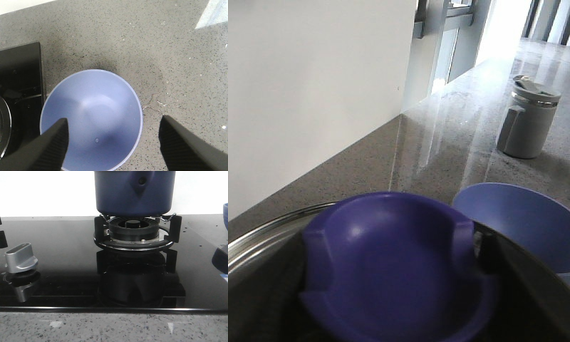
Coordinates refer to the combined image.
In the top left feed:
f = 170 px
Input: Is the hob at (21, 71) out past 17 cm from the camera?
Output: Yes.
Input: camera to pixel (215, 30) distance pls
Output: Estimated at 35.0 cm.
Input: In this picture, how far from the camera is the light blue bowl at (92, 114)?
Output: Roughly 31.6 cm from the viewpoint.
